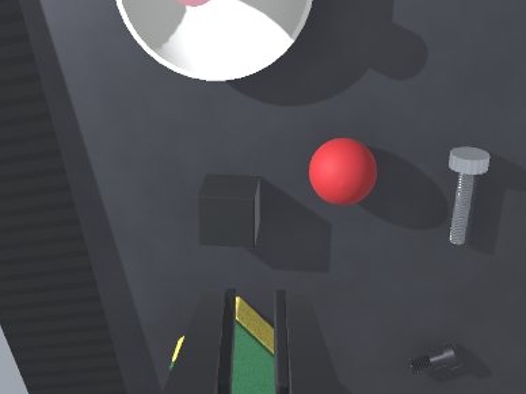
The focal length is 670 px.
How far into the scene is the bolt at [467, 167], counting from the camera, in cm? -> 41.5 cm
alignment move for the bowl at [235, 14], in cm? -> 1.6 cm left, 0.1 cm up
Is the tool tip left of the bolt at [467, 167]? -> yes
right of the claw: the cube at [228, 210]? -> no
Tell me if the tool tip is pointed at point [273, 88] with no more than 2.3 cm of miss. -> no
